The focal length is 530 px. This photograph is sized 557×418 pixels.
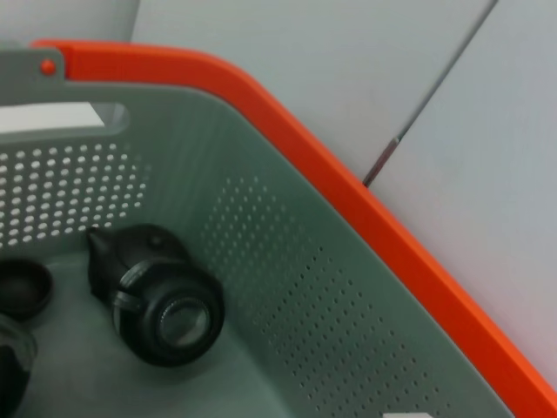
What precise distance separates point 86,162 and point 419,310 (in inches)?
9.54

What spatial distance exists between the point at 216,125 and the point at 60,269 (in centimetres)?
16.8

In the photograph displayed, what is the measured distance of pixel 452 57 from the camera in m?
0.319

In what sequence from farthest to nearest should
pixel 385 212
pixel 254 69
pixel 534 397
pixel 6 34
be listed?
pixel 6 34 > pixel 254 69 > pixel 385 212 > pixel 534 397

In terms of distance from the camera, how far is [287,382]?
413 millimetres

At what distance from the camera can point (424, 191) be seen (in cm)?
34.6

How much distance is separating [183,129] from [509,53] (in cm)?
22.2

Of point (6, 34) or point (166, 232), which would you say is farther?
point (6, 34)

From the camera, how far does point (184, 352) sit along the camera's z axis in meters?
0.376

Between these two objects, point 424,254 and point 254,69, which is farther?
point 254,69

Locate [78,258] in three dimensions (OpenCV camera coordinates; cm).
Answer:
(-16.3, 3.7, 42.3)

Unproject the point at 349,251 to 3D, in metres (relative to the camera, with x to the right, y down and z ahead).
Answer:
(0.042, 0.025, 0.336)

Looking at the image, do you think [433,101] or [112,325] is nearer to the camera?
[433,101]

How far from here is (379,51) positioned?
36.1cm

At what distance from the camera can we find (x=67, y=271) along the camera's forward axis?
41.9 cm

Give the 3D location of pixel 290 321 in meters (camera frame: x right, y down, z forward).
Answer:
(0.005, 0.082, 0.393)

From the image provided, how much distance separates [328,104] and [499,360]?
0.215 meters

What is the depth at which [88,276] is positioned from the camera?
0.421 metres

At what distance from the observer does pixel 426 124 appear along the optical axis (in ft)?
1.110

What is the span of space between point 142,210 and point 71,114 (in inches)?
5.44

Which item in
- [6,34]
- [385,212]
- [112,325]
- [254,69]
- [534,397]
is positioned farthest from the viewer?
[6,34]

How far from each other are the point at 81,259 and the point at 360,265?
0.230 metres

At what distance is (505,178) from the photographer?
1.002 ft
